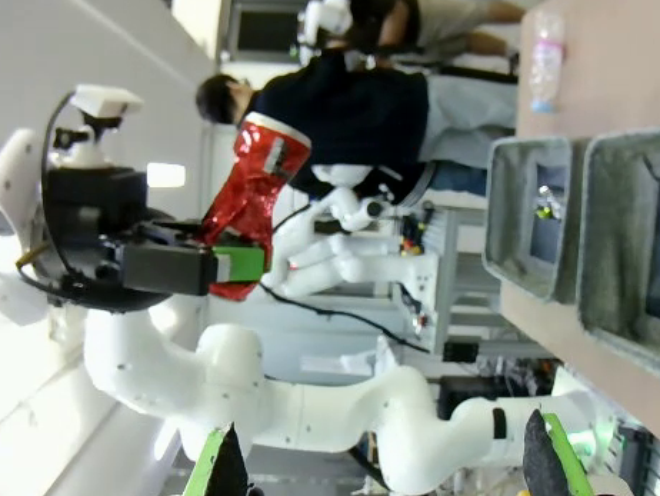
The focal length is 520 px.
Camera distance of point (615, 59)? [centimetres]
Approximately 60.4 cm
Which sits in front relative to the camera, point (402, 389) or point (652, 312)?
Point (652, 312)
What depth would a depth sensor at the camera report for point (142, 260)? [centimetres]
Approximately 30.9 cm
Tell me the distance between point (142, 260) and point (570, 222). [centimetres]
Approximately 50.8 cm
